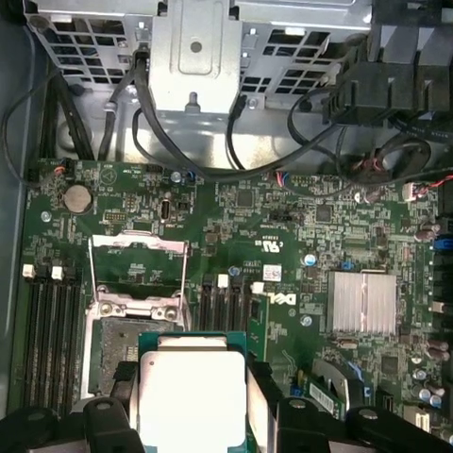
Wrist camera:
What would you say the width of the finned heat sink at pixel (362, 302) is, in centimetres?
Roughly 4.6 centimetres.
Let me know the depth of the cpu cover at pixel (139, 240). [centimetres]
The camera is 22.9 centimetres from the cpu cover at pixel (139, 240).
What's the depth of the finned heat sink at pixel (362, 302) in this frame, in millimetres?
That's 259 millimetres.
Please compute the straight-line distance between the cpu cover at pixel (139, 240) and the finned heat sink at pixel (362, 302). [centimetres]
I'd say 16.2 centimetres.
